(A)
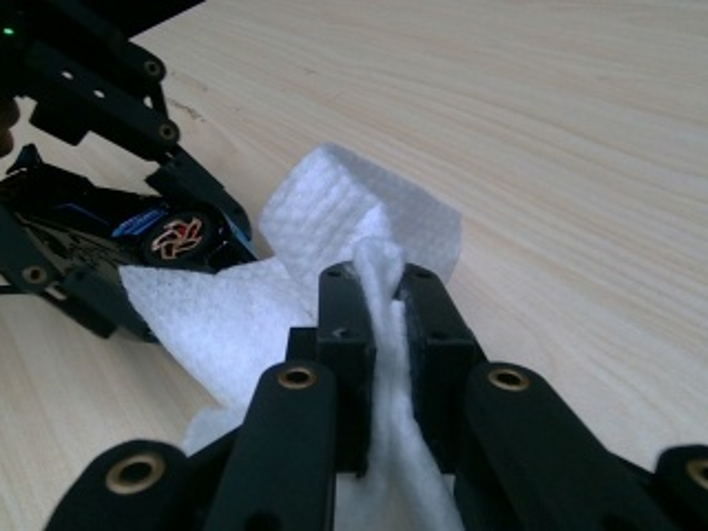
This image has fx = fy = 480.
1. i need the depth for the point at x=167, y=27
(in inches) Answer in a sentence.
The depth is 17.9 inches.
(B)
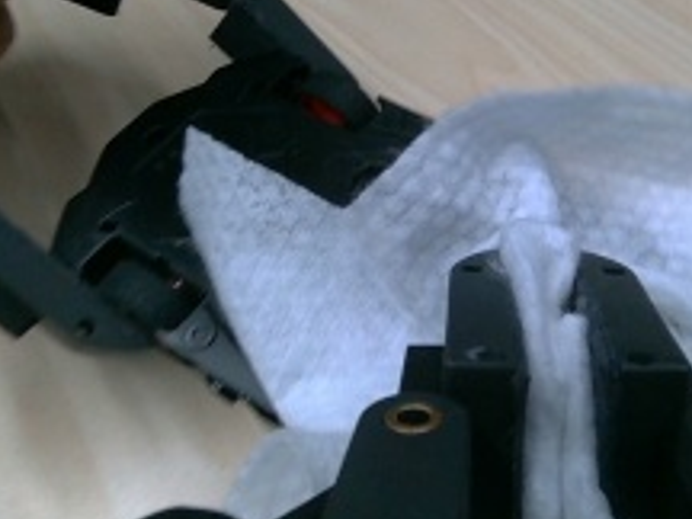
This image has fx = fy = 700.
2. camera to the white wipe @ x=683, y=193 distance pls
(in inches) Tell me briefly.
5.0 inches, roughly.
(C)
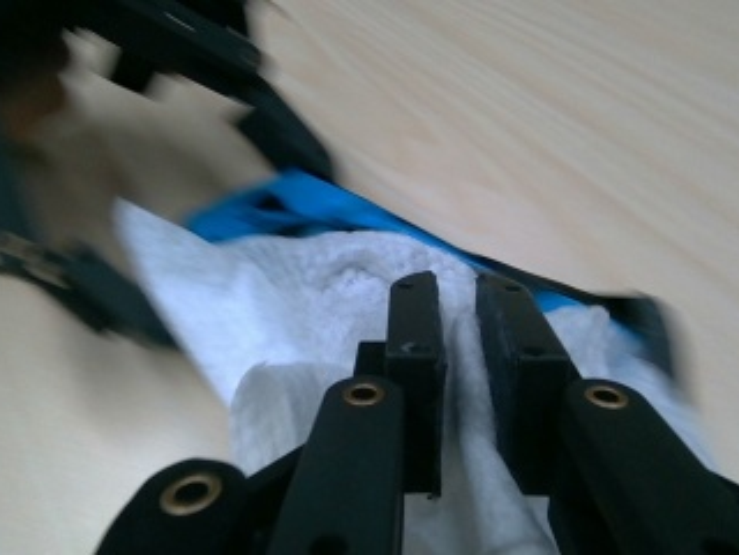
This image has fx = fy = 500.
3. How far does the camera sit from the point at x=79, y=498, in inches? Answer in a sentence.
It's about 5.2 inches away.
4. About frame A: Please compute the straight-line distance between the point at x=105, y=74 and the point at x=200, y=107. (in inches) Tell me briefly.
Looks like 7.2 inches.
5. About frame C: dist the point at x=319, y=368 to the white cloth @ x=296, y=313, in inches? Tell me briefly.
Just about 0.8 inches.
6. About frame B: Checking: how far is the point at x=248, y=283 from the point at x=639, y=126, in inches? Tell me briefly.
3.0 inches
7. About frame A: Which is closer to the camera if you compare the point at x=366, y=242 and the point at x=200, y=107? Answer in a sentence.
The point at x=366, y=242 is the nearer one.
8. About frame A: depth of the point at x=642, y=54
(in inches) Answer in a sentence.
It's about 11.0 inches away.
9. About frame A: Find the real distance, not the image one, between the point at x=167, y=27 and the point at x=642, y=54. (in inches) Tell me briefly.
Just about 15.8 inches.
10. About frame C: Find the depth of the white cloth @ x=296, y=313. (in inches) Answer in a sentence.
That's 4.6 inches.
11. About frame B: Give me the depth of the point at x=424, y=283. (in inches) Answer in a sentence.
It's about 4.7 inches away.
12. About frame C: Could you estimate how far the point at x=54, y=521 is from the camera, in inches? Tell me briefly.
About 5.1 inches.
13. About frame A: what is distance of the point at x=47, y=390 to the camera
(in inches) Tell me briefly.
Roughly 7.5 inches from the viewpoint.
